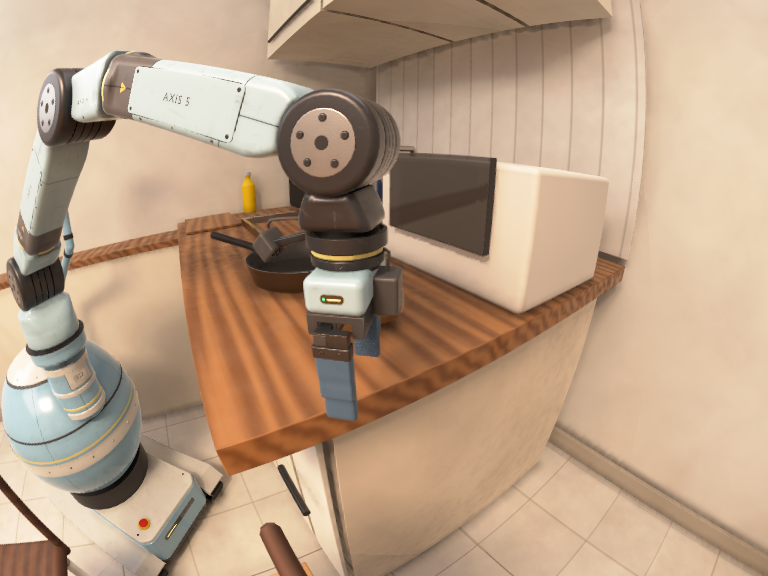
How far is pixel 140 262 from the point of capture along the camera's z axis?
3.903ft

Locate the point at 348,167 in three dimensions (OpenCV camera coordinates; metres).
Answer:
(-0.024, -0.082, 0.220)

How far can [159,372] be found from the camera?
1.371 metres

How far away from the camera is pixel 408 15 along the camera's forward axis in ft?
2.998

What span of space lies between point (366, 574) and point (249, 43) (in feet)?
7.546

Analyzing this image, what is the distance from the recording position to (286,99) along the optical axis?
21.4 cm

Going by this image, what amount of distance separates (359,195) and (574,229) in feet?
1.860

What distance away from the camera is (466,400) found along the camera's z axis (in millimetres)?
645

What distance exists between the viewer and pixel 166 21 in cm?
106.5

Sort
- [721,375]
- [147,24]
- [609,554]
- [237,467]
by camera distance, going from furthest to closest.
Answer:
[147,24] → [609,554] → [721,375] → [237,467]

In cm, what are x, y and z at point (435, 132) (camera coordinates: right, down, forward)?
(24.7, -74.6, 150.0)

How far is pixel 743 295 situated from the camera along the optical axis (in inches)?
24.45

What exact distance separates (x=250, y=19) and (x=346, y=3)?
915mm

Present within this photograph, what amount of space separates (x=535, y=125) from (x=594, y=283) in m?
0.661

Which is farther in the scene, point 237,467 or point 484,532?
point 484,532

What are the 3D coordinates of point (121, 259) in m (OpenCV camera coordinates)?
(-1.109, -0.120, 1.134)

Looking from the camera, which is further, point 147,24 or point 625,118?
point 147,24

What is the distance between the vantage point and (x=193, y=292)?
68.3cm

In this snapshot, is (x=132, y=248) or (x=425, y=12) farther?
(x=132, y=248)

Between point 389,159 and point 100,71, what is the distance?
0.351m

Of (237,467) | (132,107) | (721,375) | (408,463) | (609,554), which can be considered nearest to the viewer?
(132,107)

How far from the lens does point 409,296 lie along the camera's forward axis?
2.229 ft

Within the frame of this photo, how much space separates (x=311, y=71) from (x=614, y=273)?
176.9 centimetres
